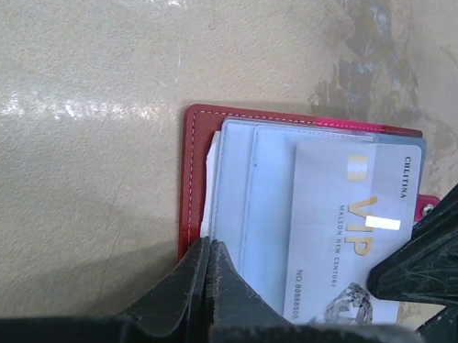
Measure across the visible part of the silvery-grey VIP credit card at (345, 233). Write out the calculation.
Actual size ≈ 5.5 cm
Opposite edges: (290, 229), (409, 238)
Size in pixels = √((409 − 290)² + (238 − 229)²) = 119 px
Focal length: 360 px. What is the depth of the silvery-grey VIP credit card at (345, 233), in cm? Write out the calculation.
Depth = focal length × actual size / size in pixels = 360 × 5.5 / 119 = 16.6 cm
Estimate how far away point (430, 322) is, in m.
0.322
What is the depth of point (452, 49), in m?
0.296
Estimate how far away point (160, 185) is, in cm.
13.9
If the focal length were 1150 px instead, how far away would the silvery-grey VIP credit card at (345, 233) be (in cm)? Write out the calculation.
Depth = focal length × actual size / size in pixels = 1150 × 5.5 / 119 = 53.2 cm
